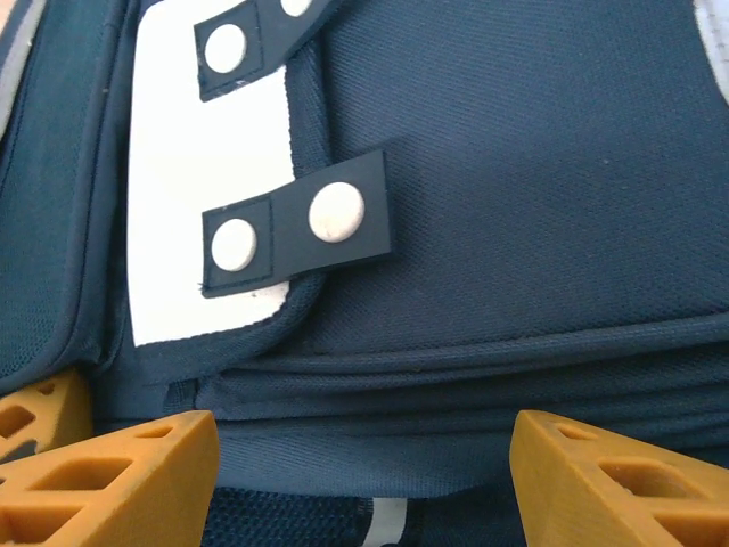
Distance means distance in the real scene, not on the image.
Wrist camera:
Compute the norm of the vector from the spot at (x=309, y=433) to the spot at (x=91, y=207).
about 9.6 cm
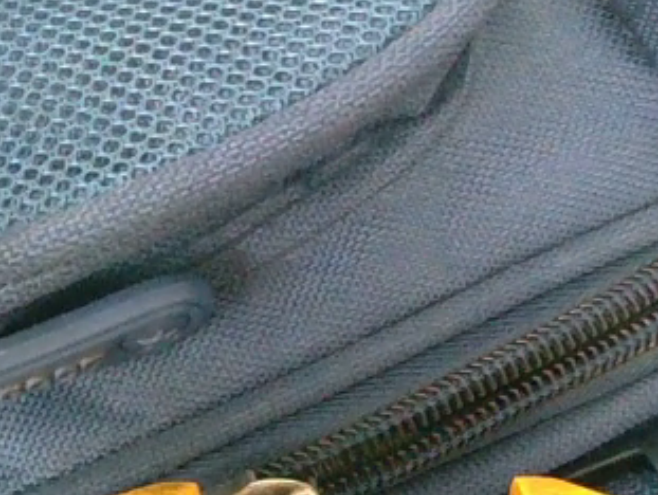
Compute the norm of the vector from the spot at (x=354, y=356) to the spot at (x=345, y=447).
about 1.2 cm
